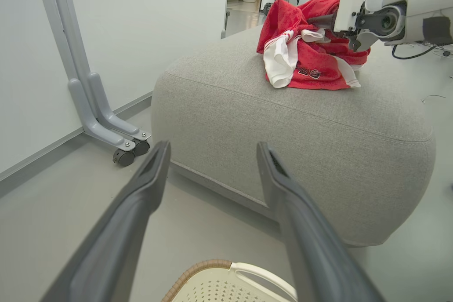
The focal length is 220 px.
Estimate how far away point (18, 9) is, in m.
0.455
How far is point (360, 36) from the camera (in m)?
0.307
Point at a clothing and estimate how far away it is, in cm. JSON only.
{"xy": [308, 60], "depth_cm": 36.6}
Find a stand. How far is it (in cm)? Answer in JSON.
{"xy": [110, 126], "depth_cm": 72.7}
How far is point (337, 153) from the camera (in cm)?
33.2
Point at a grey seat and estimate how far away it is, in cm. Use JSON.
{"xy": [277, 130], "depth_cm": 36.3}
